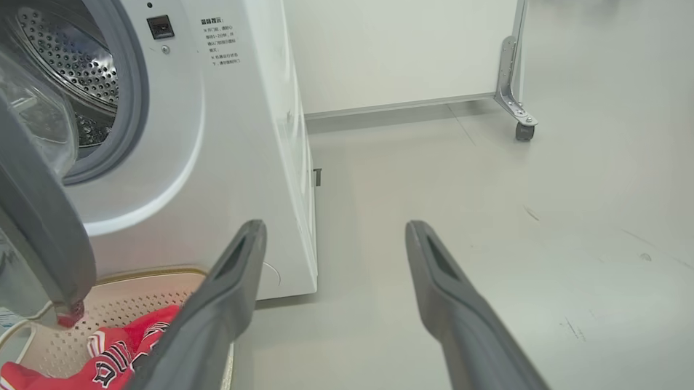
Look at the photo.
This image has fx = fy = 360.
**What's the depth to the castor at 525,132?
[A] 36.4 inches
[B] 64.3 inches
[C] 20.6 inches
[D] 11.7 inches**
[A] 36.4 inches

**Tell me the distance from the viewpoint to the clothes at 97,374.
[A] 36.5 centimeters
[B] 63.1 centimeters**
[A] 36.5 centimeters

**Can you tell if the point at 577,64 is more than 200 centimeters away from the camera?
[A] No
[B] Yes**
[A] No

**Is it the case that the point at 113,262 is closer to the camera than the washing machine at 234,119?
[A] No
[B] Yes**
[A] No

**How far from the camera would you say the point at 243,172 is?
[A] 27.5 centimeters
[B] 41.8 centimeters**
[B] 41.8 centimeters

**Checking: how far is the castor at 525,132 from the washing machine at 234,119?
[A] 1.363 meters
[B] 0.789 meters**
[B] 0.789 meters

